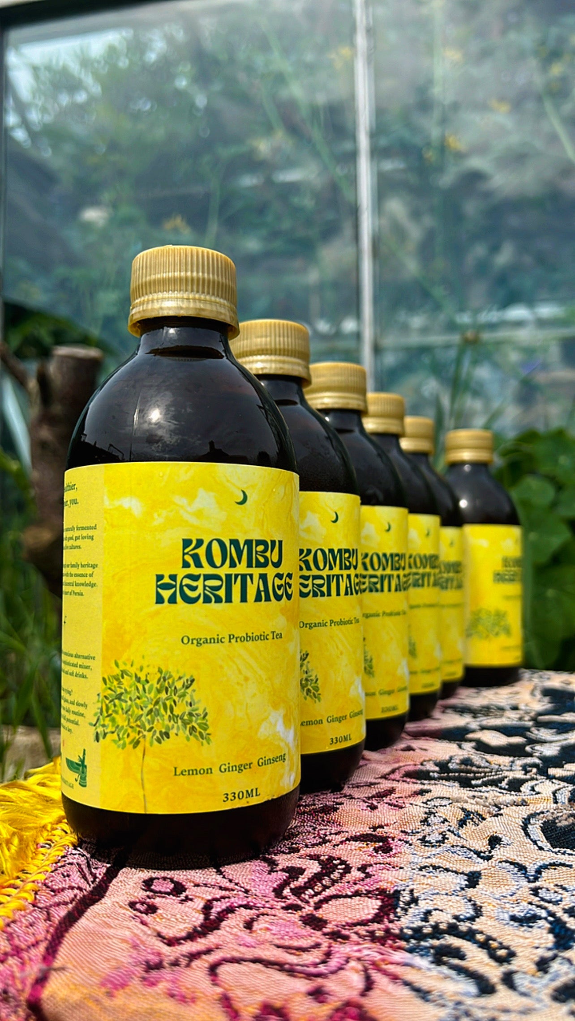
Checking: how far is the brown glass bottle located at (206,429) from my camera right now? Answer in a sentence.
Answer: Relative to the camera, the brown glass bottle located at (206,429) sits at a depth of 31.9 cm.
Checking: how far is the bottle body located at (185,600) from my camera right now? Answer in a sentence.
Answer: Relative to the camera, the bottle body located at (185,600) sits at a depth of 31.7 cm.
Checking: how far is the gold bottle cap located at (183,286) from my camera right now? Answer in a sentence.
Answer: Relative to the camera, the gold bottle cap located at (183,286) sits at a depth of 33.8 cm.
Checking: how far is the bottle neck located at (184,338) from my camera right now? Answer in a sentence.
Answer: Relative to the camera, the bottle neck located at (184,338) sits at a depth of 33.9 cm.
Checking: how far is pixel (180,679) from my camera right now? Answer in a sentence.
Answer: Relative to the camera, pixel (180,679) sits at a depth of 31.6 cm.
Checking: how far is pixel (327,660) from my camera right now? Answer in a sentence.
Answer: Relative to the camera, pixel (327,660) sits at a depth of 38.6 cm.
